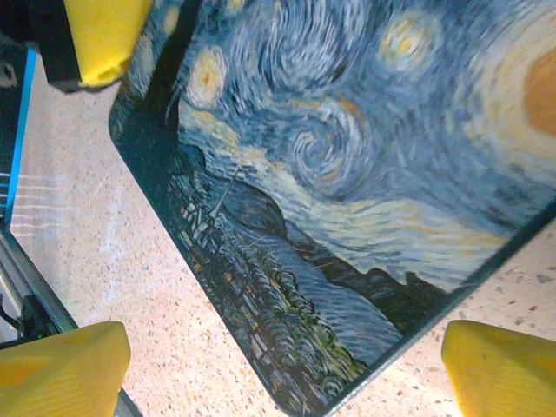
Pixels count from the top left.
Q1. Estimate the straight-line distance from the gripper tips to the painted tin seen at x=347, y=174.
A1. roughly 4.8 cm

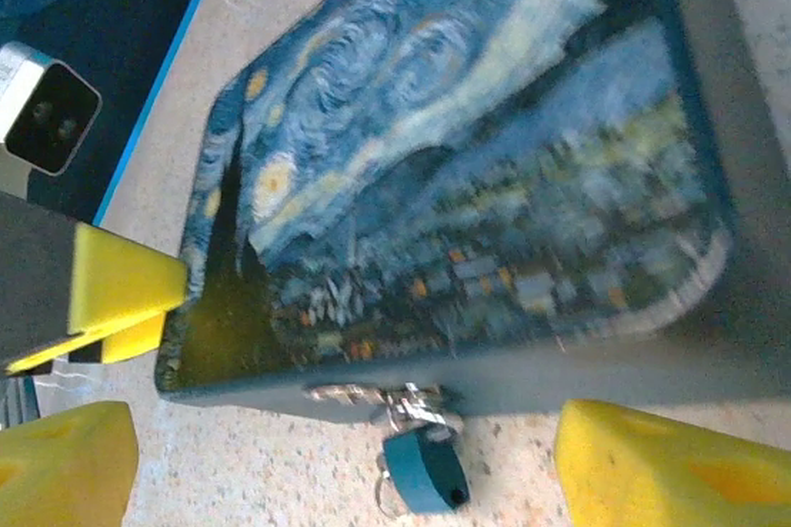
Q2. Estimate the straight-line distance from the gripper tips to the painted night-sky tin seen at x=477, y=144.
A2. roughly 5.8 cm

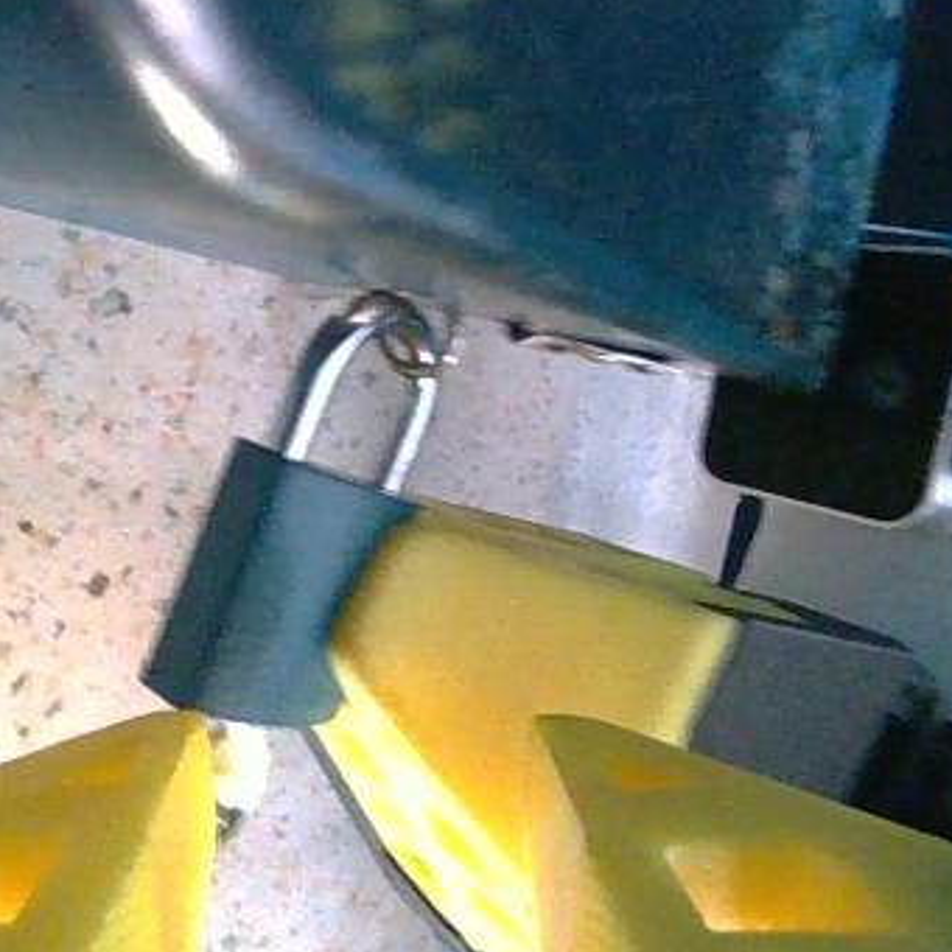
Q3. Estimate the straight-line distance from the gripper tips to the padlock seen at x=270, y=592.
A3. roughly 2.1 cm

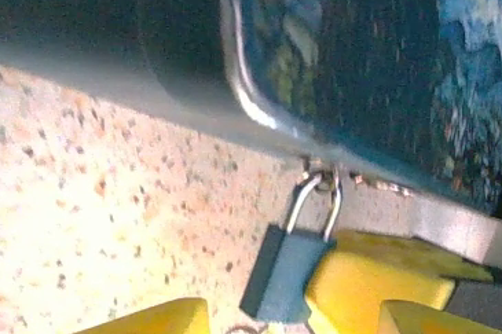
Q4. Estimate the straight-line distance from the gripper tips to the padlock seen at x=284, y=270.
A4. roughly 4.6 cm

